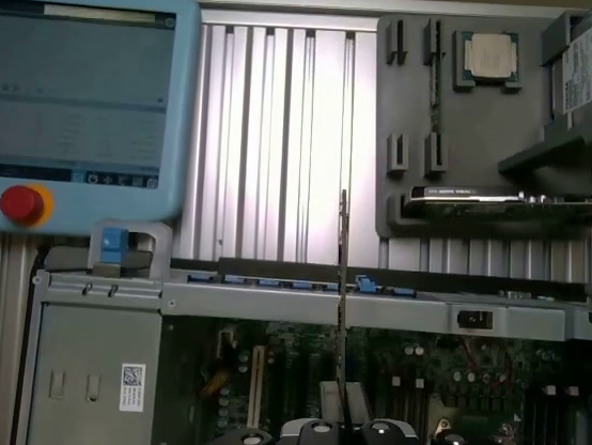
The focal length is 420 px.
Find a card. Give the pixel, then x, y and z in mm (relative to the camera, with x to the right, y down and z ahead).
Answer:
(512, 198), at (166, -18, 317)

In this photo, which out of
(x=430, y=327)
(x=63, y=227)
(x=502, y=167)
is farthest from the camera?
(x=502, y=167)

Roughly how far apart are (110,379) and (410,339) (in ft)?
0.829

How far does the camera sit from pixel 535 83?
1.328ft

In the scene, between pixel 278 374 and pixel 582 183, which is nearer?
pixel 278 374

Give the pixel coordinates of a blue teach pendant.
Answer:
(68, 93)

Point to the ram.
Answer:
[343, 286]

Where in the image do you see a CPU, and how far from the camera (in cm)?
(492, 57), 39.4 cm

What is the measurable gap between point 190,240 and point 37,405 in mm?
198

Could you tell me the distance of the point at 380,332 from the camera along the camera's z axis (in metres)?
0.375

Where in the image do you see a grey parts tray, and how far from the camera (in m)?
(416, 105), 0.404 m

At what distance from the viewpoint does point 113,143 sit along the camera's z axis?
37.9 centimetres

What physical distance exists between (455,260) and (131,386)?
0.302 m

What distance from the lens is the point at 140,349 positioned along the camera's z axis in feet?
0.757

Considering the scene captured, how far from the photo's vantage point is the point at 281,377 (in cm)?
37.0

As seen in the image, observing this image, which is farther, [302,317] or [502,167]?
[502,167]

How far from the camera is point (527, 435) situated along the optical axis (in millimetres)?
363

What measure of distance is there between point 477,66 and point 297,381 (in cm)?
33.5

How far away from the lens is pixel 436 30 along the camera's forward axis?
39.6 centimetres

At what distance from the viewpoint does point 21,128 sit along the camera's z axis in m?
0.382

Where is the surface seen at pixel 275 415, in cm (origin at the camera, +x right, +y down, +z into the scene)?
(-1.8, 17.1, 36.6)

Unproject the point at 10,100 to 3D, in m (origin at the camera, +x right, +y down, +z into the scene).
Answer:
(-0.256, -0.110, 0.385)
